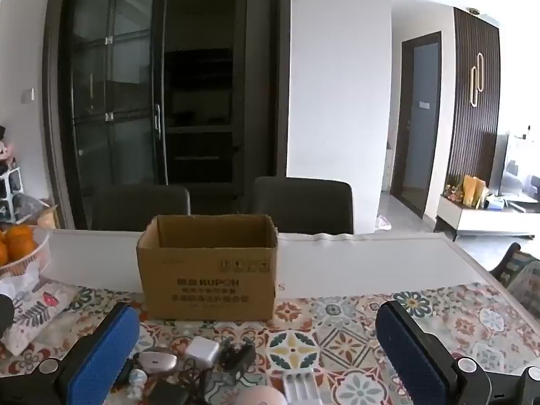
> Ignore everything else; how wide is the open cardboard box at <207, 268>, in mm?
Just about 226 millimetres.
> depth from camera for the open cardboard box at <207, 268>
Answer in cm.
Estimated at 44.9 centimetres.
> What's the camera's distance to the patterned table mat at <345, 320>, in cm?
It's roughly 50.5 centimetres from the lens.
